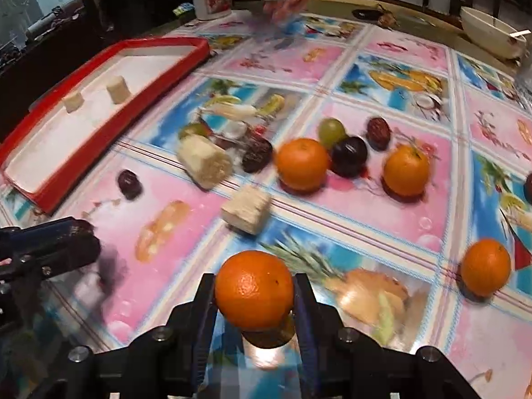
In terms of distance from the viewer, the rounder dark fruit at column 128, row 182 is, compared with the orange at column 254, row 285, farther.
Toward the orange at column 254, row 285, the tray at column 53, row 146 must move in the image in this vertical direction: down.
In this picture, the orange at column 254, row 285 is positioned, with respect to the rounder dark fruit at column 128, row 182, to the right.
